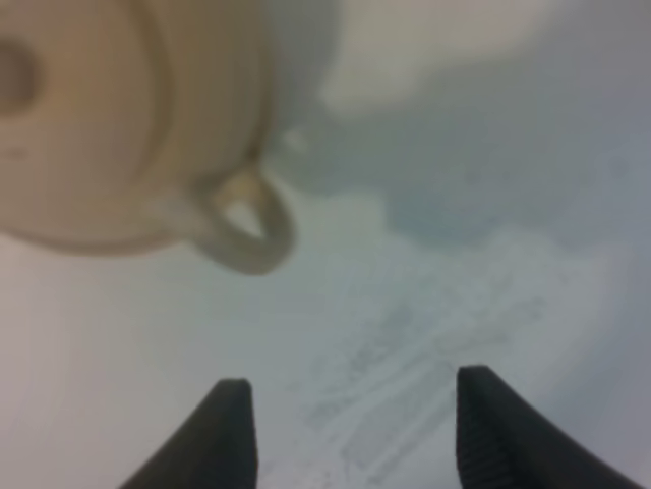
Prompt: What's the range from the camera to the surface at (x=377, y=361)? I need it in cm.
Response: 23.4

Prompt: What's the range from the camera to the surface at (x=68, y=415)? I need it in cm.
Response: 22.8

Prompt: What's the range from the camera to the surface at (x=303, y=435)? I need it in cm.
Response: 24.2

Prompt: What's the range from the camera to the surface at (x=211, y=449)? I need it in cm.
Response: 9.2

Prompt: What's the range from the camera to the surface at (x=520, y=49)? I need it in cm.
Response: 19.1

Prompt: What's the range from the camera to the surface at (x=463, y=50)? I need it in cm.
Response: 18.9

